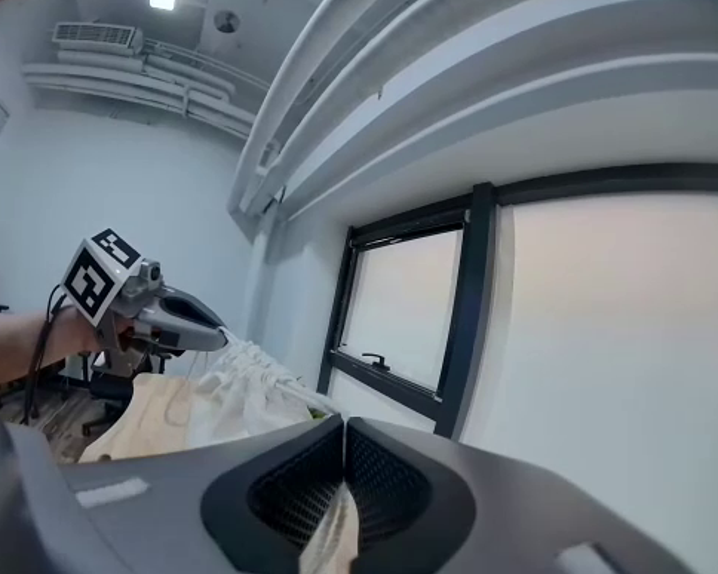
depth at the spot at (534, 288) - 65.1 cm
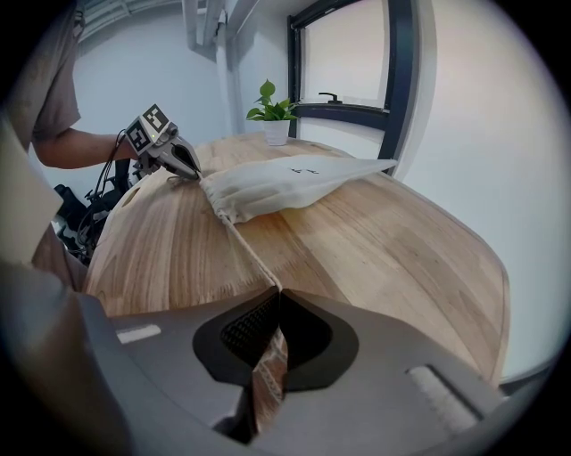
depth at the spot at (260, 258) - 13.6 cm
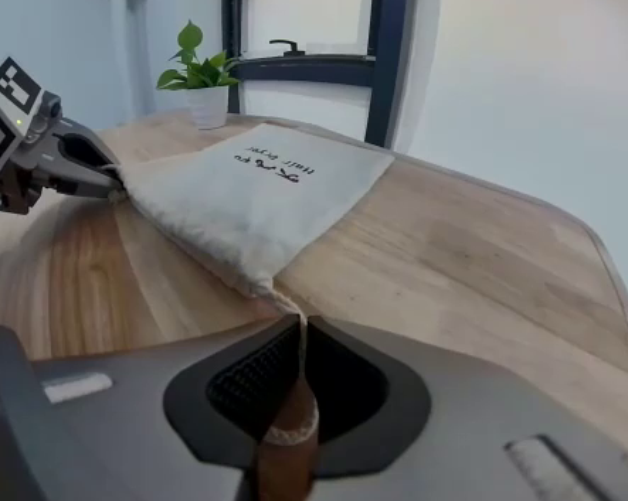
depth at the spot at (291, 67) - 68.9 cm
